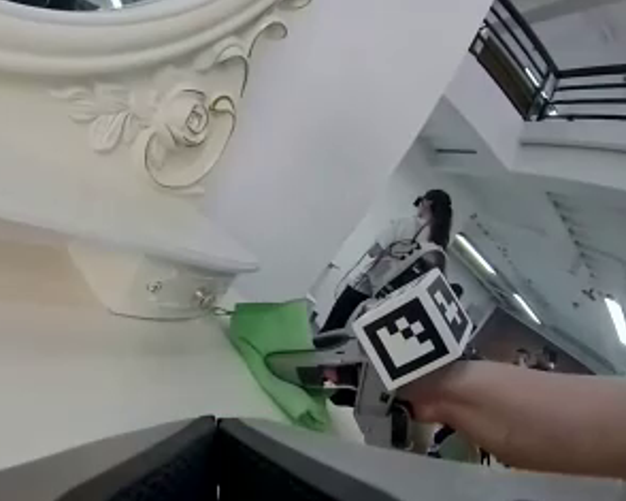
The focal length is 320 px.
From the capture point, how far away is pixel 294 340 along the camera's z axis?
35.1 cm

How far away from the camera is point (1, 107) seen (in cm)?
15.7

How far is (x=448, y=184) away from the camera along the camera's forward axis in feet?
14.083

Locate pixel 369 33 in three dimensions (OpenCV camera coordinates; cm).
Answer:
(11.4, -36.3, 50.9)

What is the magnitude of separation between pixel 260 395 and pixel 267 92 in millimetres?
371

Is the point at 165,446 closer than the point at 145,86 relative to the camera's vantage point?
Yes

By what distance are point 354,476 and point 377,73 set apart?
65.6 centimetres

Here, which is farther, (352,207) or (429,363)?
(352,207)

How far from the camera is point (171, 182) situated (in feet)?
1.156

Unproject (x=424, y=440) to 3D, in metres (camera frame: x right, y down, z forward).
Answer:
(0.114, 0.174, 0.287)

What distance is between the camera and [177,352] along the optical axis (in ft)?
0.899

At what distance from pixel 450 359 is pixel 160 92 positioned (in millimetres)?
349

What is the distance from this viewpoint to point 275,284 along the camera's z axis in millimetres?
732

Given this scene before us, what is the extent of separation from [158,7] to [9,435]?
345 millimetres

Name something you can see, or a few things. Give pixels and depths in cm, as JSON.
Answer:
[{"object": "cloth", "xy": [275, 342], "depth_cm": 35.5}]

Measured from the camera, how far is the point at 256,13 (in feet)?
1.004

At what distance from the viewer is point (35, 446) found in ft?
0.344

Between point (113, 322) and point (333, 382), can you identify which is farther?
point (333, 382)
